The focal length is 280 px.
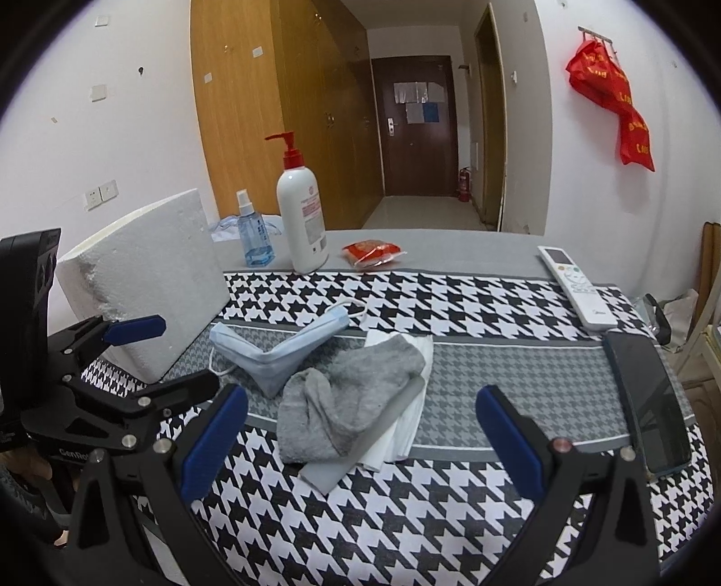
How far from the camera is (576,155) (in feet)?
2.579

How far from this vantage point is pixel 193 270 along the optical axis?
0.278m

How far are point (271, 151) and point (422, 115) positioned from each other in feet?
8.681

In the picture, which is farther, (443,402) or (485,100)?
(485,100)

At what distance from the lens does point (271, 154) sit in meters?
1.253

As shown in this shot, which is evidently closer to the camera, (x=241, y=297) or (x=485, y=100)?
(x=241, y=297)

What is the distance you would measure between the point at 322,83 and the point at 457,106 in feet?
7.139

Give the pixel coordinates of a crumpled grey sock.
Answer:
(343, 406)

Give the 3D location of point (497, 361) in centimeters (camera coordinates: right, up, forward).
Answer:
(11.9, -4.7, 21.6)

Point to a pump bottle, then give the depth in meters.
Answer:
[302, 217], 0.339 meters

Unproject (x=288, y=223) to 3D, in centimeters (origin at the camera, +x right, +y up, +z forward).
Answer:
(-9.4, 10.9, 34.1)

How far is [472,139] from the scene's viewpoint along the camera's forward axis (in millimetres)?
2707

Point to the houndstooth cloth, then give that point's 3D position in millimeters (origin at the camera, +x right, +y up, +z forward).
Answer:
(406, 519), at (27, -125, 125)

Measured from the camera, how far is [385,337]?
0.778 feet

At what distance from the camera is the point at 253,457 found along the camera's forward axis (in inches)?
6.61

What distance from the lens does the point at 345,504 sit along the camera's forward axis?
0.138 m

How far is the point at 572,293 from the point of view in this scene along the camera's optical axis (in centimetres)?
24.9

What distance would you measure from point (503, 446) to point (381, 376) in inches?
4.08

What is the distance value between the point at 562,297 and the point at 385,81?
12.415 ft

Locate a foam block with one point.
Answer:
[144,280]

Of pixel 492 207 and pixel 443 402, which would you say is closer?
pixel 443 402
